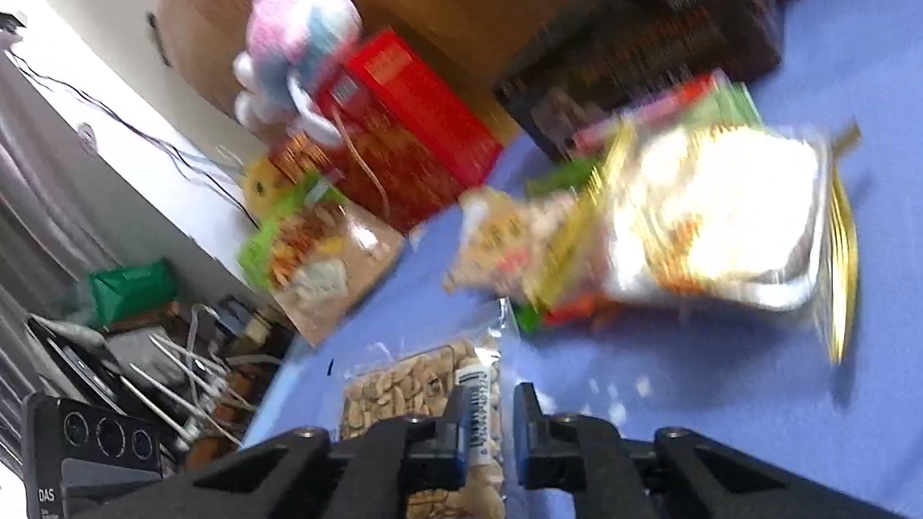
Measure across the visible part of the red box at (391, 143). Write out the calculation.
True size ≈ 16.5 cm
Opposite edges: (343, 192), (448, 87)
Size in the image = sqrt((448 - 343)^2 + (192 - 87)^2) = 148 px
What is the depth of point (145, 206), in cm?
68.3
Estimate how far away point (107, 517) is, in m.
0.047
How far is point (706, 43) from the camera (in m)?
0.230
